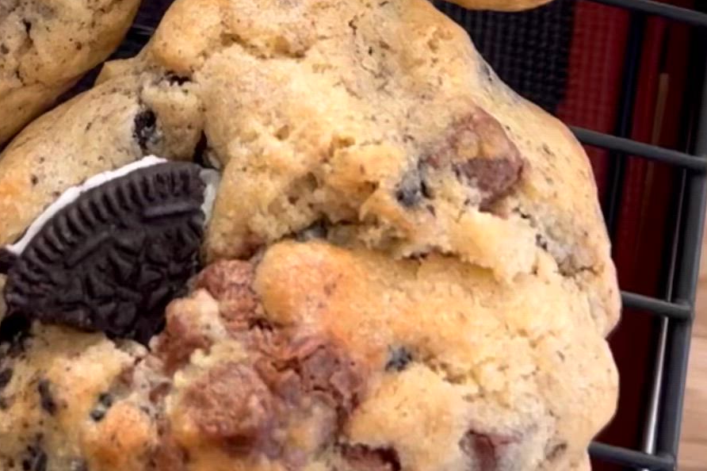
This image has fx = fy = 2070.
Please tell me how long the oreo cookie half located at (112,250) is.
36 millimetres
